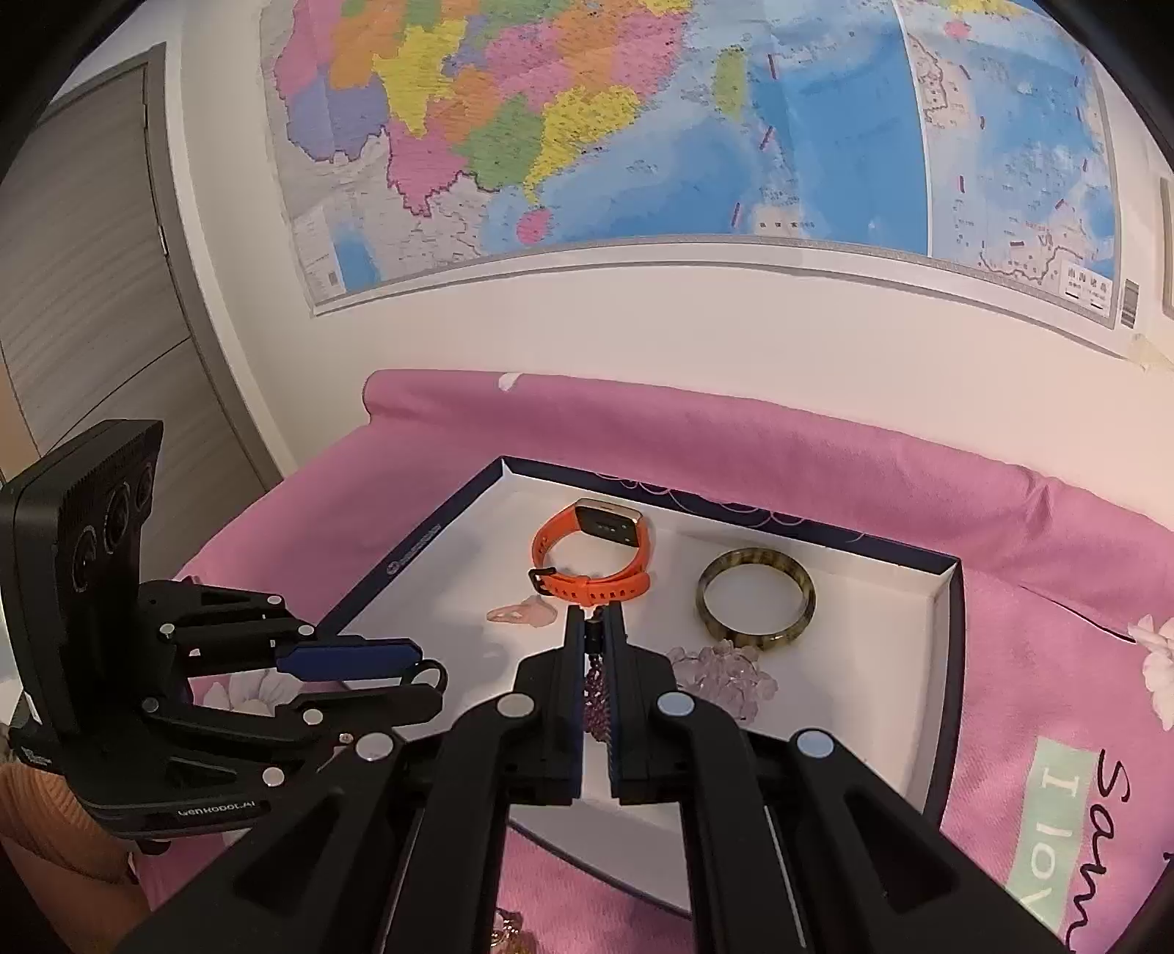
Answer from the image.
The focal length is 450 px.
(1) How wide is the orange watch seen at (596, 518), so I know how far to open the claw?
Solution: Probably around 6.8 centimeters.
